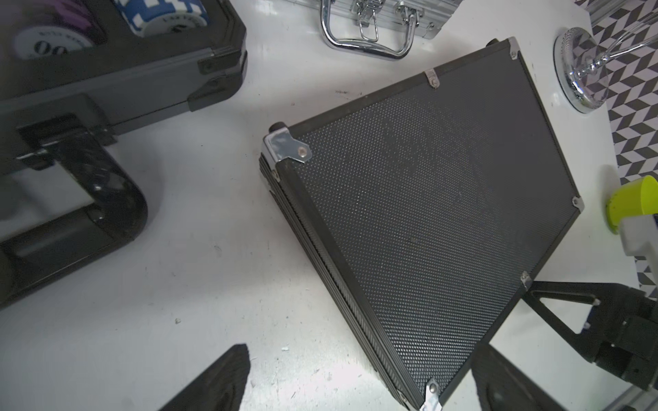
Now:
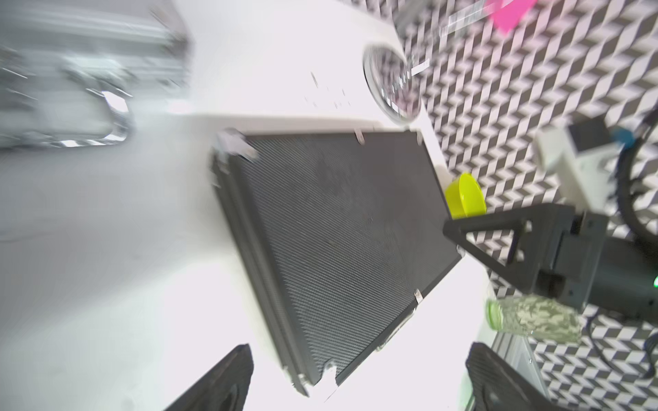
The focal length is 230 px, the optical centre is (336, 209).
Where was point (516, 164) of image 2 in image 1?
out of view
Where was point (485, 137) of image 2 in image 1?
out of view
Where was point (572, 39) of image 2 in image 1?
out of view
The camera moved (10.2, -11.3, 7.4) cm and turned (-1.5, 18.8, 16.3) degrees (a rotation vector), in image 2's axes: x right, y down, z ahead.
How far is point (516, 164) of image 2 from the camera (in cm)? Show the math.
Match in image 1: out of view, so can't triangulate
Depth ≈ 52.7 cm
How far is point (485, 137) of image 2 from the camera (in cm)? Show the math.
Match in image 1: out of view, so can't triangulate
Depth ≈ 56.0 cm
